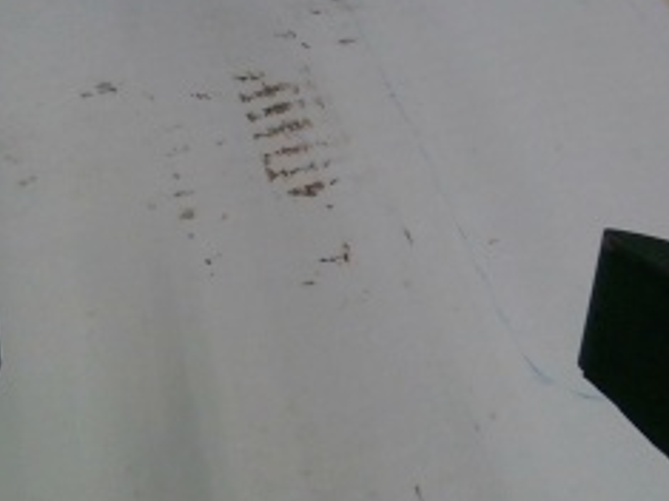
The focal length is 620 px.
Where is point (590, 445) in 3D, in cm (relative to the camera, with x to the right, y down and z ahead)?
(9.5, 7.3, 25.7)

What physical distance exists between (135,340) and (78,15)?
167mm

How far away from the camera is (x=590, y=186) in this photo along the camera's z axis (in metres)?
0.317

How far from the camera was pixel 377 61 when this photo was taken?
318 mm

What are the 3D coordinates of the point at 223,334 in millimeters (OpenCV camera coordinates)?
(-43, 32, 234)

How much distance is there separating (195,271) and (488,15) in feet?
0.746

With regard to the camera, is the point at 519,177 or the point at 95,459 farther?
the point at 519,177

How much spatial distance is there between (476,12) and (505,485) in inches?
9.68

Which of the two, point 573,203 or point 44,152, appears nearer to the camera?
point 44,152

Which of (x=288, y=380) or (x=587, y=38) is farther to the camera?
(x=587, y=38)

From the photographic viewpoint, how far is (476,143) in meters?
0.311

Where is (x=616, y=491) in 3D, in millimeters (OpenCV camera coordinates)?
(101, 88, 252)

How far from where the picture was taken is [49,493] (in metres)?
0.194

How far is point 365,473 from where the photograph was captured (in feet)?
0.747

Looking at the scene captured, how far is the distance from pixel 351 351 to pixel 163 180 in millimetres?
104

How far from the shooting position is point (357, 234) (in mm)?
270

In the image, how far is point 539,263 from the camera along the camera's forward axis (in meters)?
0.289

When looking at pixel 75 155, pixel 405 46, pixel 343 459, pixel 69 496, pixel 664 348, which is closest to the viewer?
pixel 664 348

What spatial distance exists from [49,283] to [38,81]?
100mm

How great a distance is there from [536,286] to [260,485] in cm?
14.5

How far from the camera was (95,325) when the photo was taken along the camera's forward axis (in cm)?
22.2

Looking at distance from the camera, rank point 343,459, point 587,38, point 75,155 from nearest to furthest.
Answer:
point 343,459 < point 75,155 < point 587,38

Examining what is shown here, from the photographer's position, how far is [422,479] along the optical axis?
233 mm
